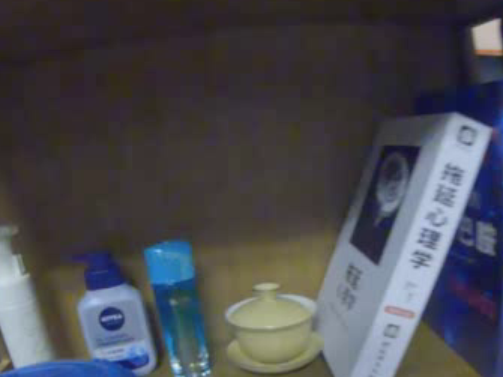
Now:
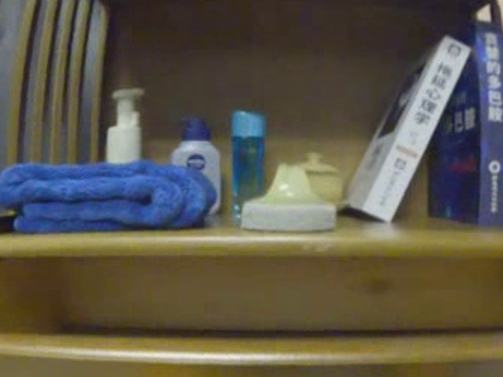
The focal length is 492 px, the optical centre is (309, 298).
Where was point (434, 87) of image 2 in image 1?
[438, 207]
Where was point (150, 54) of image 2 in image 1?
[23, 149]
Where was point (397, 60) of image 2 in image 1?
[363, 113]
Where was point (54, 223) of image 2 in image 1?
out of view
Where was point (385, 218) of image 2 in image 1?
out of view
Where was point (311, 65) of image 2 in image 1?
[245, 134]
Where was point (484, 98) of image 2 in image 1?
out of view
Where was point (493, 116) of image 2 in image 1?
out of view
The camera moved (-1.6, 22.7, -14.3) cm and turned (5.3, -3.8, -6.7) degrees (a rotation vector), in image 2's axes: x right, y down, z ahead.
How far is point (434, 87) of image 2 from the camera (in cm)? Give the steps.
Match in image 1: (438, 207)
Lens distortion: too large to triangulate
Estimated depth ≈ 47.3 cm
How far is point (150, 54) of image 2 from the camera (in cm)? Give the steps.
Match in image 1: (23, 149)
Lens distortion: too large to triangulate
Estimated depth ≈ 58.7 cm
